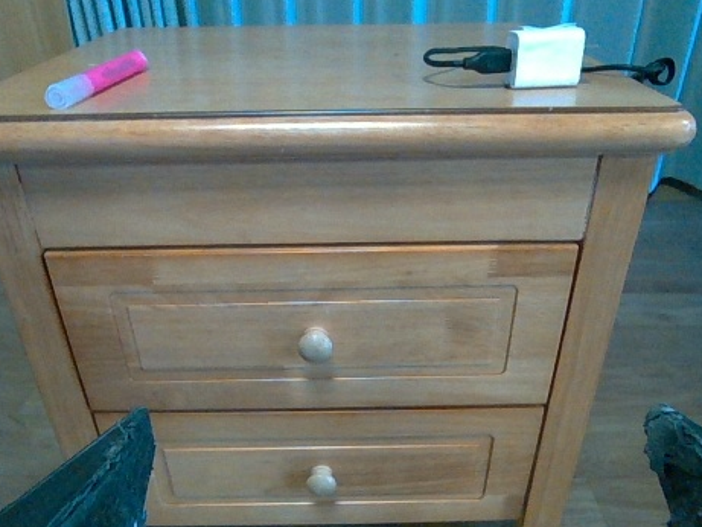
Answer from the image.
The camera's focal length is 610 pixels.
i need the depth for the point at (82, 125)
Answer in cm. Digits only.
36.3
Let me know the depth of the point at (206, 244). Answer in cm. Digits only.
41.5
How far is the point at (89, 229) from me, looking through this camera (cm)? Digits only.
40.5
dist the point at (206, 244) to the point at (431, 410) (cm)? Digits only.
22.6
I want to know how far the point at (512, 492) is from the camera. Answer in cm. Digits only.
55.2
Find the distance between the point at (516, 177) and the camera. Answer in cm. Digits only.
39.3
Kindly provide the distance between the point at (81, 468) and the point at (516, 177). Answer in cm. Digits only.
35.3
